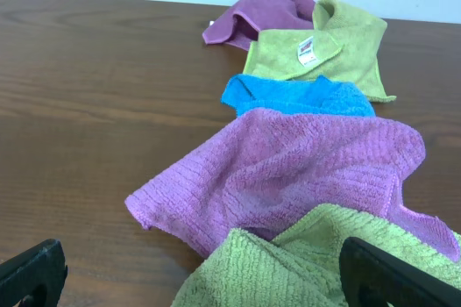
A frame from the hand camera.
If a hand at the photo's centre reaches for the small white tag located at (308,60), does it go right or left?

Right

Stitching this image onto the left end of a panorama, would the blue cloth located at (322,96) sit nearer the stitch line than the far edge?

Yes

